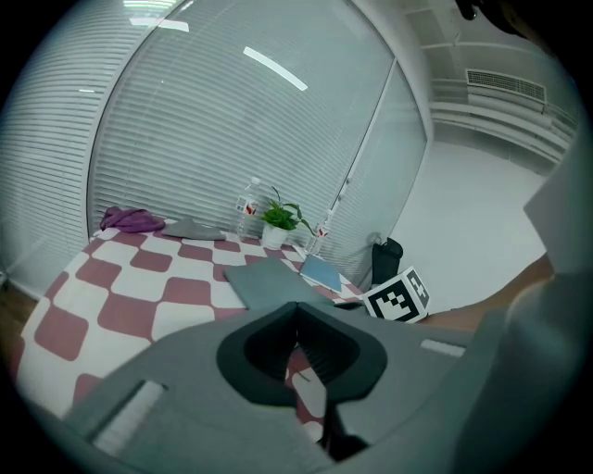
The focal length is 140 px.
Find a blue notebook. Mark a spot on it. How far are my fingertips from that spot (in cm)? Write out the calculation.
Where the fingertips would meet: pixel (306, 298), depth ≈ 11.0 cm
Blue notebook: pixel (316, 268), depth ≈ 52.5 cm
Forward = object depth - fingertip depth = 52.5 - 11.0 = 41.5 cm
Right of the fingertips ≈ 6.8 cm
Down from the fingertips ≈ 7.8 cm
Total distance = √(forward² + right² + down²) = √(41.5² + 6.8² + 7.8²) = 42.8 cm
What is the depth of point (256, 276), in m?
0.312
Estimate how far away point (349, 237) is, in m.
1.026
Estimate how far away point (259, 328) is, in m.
0.066
